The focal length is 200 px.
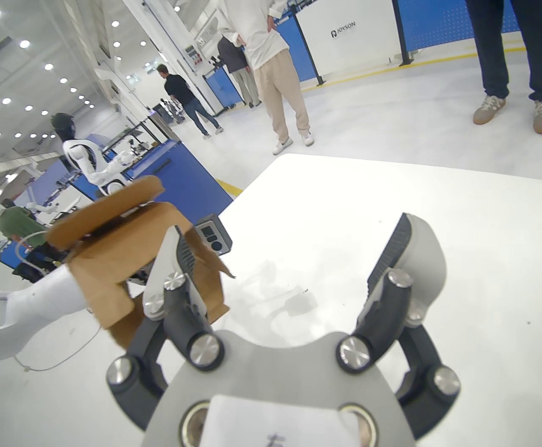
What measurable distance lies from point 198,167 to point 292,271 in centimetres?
122.2

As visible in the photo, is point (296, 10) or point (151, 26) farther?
point (151, 26)

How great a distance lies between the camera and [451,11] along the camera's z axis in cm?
179.4

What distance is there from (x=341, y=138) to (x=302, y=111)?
0.452m

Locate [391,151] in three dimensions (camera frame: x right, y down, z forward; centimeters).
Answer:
(83.6, -42.4, 146.8)

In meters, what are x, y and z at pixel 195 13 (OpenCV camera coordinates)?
(-2.052, -4.901, 4.750)

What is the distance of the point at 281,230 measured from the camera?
21.19 inches

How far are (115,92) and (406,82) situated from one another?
6.849 meters

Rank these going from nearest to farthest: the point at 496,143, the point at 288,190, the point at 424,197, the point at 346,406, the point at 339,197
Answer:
the point at 346,406, the point at 424,197, the point at 339,197, the point at 288,190, the point at 496,143

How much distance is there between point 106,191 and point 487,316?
2839 mm

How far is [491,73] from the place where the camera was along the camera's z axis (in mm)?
1138

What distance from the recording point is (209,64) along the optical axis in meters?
4.964

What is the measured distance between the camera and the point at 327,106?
2617 mm

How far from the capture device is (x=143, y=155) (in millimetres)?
1902

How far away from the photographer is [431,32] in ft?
6.744

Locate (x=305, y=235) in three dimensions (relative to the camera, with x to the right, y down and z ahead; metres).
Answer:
(0.071, 0.060, 0.488)

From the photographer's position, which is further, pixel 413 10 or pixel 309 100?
pixel 309 100

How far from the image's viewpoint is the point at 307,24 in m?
2.830

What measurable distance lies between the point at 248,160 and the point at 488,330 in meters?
2.519

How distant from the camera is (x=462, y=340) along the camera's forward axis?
243 mm

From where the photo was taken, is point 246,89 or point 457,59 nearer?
point 457,59

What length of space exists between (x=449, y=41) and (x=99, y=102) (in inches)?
290.28

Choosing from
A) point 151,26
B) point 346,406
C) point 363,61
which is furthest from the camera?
point 151,26
